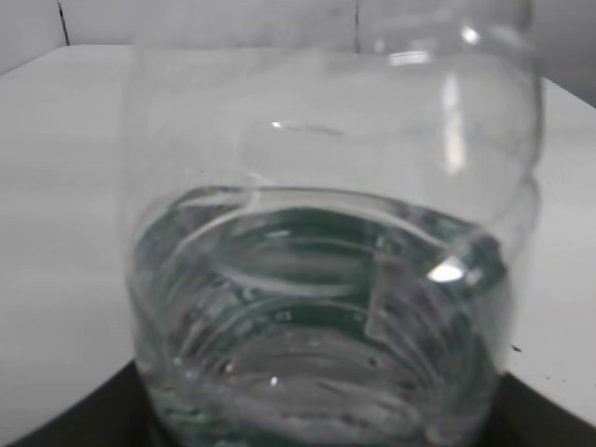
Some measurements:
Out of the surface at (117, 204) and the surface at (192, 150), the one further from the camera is the surface at (192, 150).
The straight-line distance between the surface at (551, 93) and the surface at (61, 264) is 43.2 cm.
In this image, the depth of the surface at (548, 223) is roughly 24.5 cm.
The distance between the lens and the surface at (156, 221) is 24.4 cm.
